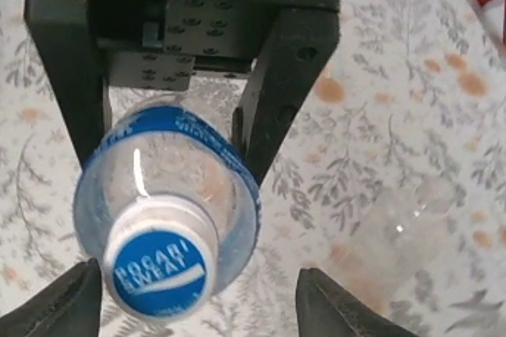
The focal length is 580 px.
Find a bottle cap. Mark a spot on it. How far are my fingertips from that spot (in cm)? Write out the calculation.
Where the fingertips would meet: at (199, 279), depth ≈ 14.9 cm
Bottle cap: at (162, 250), depth ≈ 14.6 cm
Ahead = object depth − fingertip depth = 14.6 − 14.9 = -0.3 cm
Right of the fingertips ≈ -0.9 cm
Down from the fingertips ≈ -0.8 cm
Distance = √(ahead² + right² + down²) = √((-0.3)² + (-0.9)² + (-0.8)²) = 1.2 cm
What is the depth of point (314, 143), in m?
0.637
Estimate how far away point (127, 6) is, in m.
0.222
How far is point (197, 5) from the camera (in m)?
0.204
